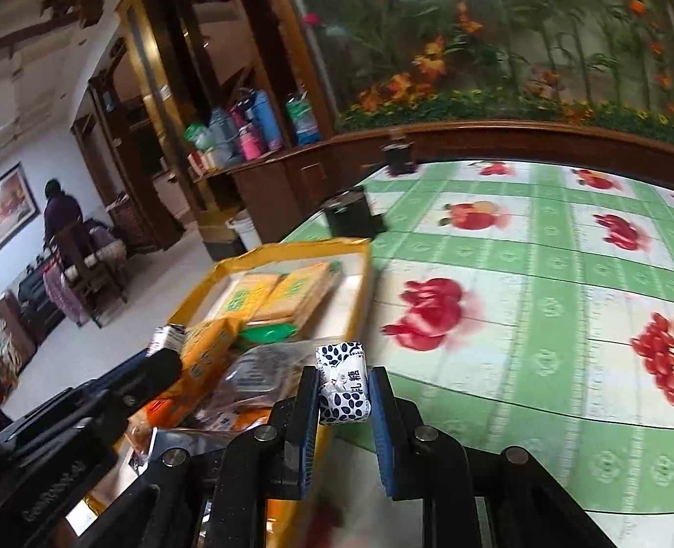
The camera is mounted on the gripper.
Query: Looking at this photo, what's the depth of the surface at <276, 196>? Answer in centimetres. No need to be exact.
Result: 155 centimetres
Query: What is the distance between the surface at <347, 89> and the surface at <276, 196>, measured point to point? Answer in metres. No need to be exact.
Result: 0.67 metres
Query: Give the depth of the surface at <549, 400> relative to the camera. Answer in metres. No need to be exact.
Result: 0.14 metres
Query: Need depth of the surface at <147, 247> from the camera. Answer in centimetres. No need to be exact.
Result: 345 centimetres
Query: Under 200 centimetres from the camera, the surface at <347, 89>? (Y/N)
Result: Y
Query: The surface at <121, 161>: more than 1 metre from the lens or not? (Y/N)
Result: Y
